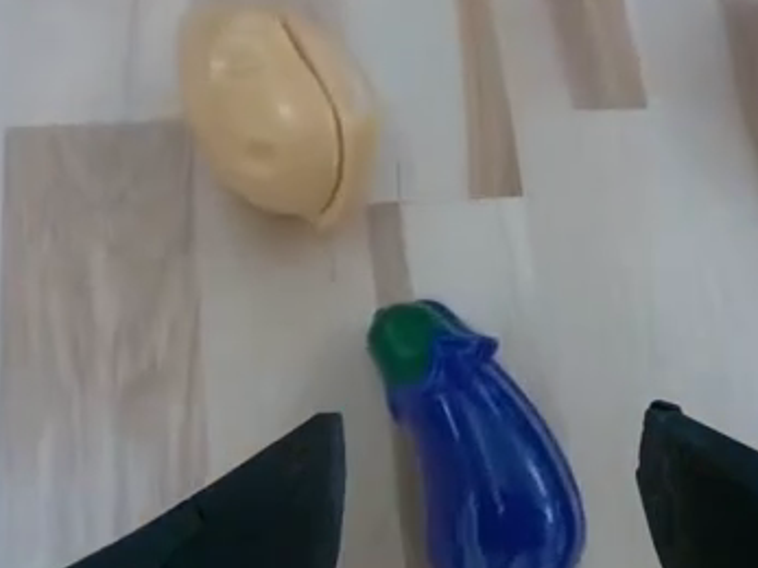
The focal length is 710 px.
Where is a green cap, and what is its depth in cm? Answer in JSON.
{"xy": [403, 341], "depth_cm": 16.5}
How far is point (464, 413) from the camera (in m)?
0.156
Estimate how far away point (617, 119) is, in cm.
21.2
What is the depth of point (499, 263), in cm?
19.4
